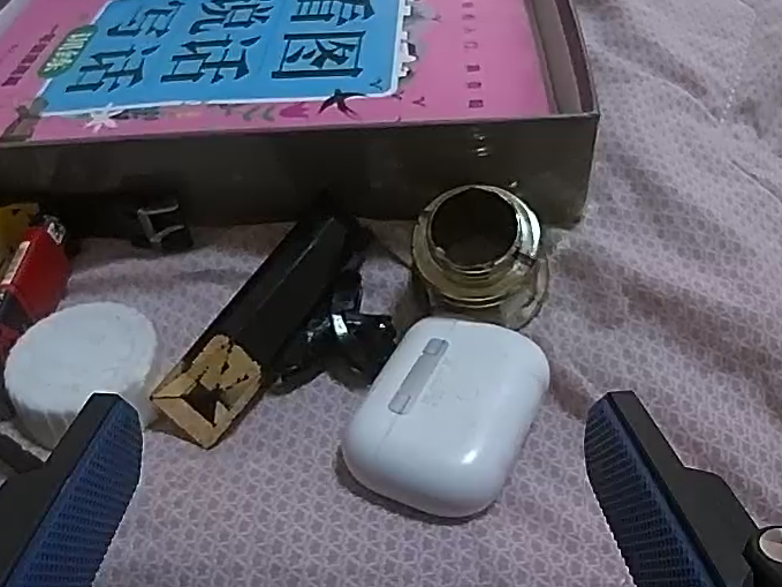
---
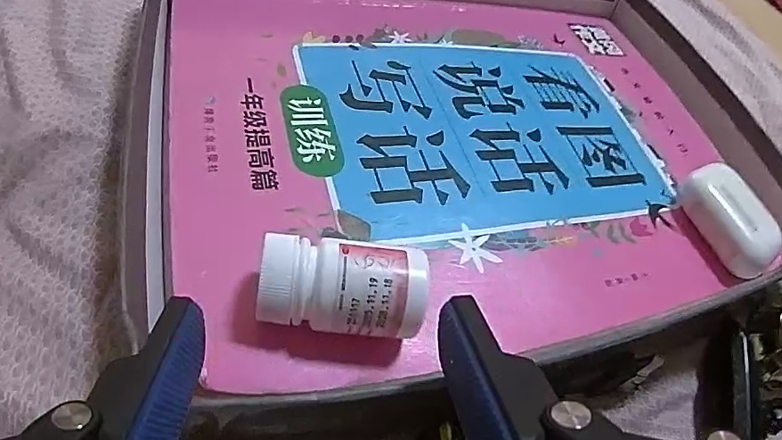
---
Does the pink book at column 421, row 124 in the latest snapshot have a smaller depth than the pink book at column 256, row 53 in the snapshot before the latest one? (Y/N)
Y
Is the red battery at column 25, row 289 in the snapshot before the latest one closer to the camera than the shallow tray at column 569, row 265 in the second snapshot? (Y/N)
N
